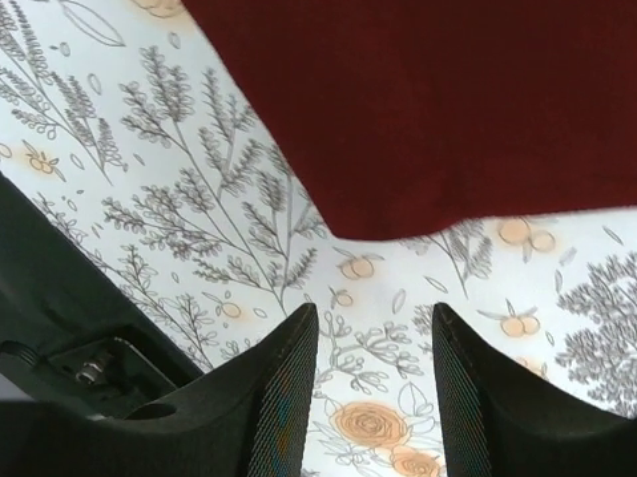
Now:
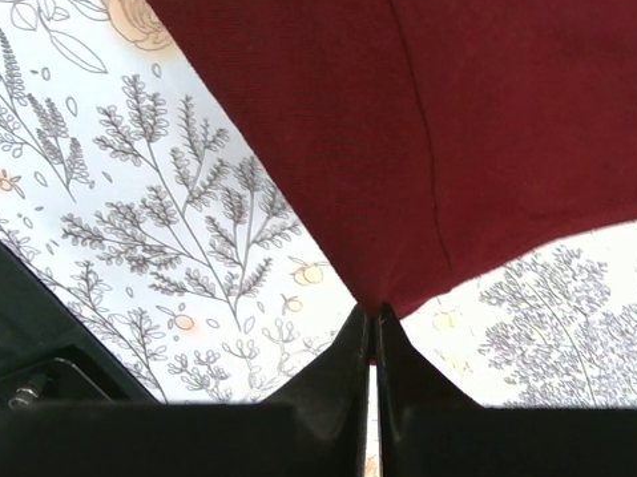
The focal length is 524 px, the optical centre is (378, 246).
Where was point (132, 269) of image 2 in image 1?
[175, 254]
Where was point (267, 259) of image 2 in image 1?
[311, 250]
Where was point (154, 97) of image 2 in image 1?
[176, 71]
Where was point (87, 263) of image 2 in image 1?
[131, 247]
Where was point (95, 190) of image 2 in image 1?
[129, 173]
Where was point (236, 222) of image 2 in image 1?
[274, 209]
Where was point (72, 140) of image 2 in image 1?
[100, 120]
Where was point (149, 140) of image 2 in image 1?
[176, 119]
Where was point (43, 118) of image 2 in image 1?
[69, 98]
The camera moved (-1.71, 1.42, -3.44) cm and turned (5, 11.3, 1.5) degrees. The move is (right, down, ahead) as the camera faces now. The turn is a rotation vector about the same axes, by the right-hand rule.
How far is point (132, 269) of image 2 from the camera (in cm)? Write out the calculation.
In image 1: (175, 254)
Lens distortion: small
Corrected for the turn = (175, 254) rotated by (-5, -11.3, -1.5) degrees = (44, 311)
Parallax in x = 44 − 132 = -88 px
Pixels from centre = 44 − 378 = -334 px
Depth = (focal length × move right − pixels from centre × move ahead) / parallax = (524 × (-1.71) − (-334) × (-3.44)) / (-88) = (-896.04 − 1148.96) / (-88) = -2045 / (-88) = 23.2 cm
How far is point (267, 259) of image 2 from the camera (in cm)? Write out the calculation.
In image 1: (311, 250)
Lens distortion: small
Corrected for the turn = (311, 250) rotated by (-5, -11.3, -1.5) degrees = (202, 301)
Parallax in x = 202 − 267 = -65 px
Pixels from centre = 202 − 378 = -176 px
Depth = (focal length × move right − pixels from centre × move ahead) / parallax = (524 × (-1.71) − (-176) × (-3.44)) / (-65) = (-896.04 − 605.44) / (-65) = -1501.48 / (-65) = 23.1 cm
